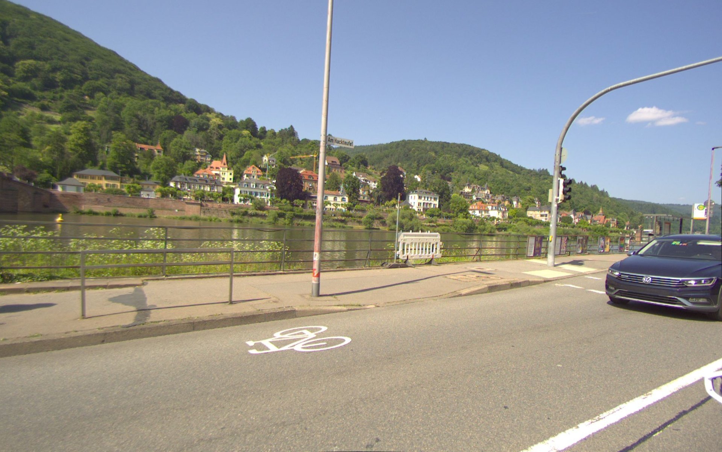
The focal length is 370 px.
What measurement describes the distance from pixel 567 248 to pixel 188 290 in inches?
740

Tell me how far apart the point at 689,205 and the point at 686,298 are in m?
27.1

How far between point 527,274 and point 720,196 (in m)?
56.7

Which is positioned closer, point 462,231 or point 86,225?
point 86,225

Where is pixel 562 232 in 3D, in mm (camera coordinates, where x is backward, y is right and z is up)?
(-18869, 10118, -187)

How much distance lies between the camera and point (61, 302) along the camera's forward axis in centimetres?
582

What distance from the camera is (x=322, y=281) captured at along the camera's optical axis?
8.41m

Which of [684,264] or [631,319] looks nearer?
[631,319]

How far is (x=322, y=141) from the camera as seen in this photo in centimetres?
697

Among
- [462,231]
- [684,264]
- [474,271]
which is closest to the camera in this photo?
[684,264]

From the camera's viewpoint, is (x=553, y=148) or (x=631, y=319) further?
(x=553, y=148)

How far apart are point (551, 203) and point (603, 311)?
8.30 meters

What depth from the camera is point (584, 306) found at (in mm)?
7160

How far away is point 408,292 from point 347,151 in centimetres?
315

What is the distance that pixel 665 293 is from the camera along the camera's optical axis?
6854 millimetres

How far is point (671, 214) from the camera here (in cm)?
2448

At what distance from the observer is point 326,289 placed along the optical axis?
24.4ft

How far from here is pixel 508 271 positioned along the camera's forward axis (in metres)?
11.2

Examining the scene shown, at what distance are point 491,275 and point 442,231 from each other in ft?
10.2

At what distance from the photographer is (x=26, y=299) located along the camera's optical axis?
17.7 ft

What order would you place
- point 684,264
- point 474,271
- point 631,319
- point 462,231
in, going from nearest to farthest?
point 631,319 < point 684,264 < point 474,271 < point 462,231

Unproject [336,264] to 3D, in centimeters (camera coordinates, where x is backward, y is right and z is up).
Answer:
(-1068, -79, -100)

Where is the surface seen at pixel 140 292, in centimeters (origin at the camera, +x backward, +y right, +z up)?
(-671, -405, -110)
